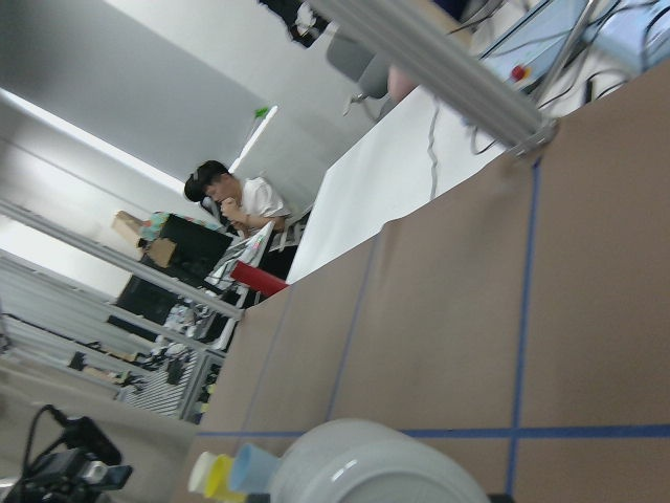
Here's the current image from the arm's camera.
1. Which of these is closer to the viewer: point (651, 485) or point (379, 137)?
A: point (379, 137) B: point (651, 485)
B
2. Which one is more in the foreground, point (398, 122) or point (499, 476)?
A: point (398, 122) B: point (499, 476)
B
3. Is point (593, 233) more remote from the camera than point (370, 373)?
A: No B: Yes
A
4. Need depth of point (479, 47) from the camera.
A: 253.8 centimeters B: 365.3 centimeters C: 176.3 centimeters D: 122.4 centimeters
D
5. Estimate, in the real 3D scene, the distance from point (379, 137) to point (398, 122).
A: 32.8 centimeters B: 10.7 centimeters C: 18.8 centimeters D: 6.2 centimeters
B
